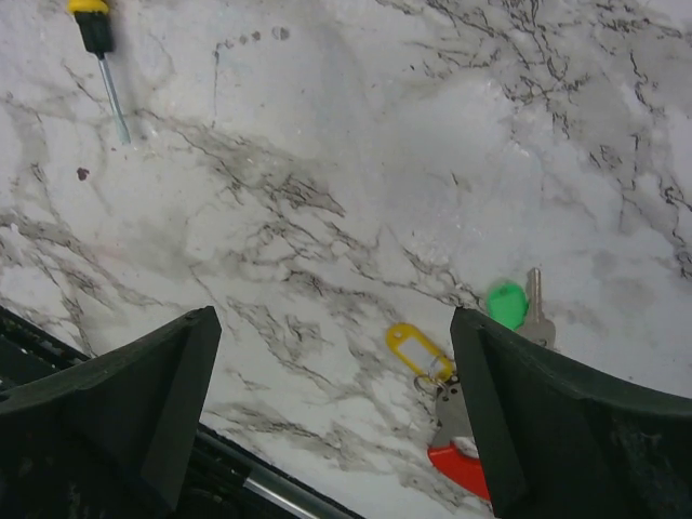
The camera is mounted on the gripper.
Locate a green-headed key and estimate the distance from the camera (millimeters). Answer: <507, 304>, 244mm
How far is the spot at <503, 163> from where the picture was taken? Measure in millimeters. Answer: 221mm
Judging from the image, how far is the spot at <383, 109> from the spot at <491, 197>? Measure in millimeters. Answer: 74mm
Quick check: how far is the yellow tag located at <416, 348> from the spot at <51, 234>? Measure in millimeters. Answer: 261mm
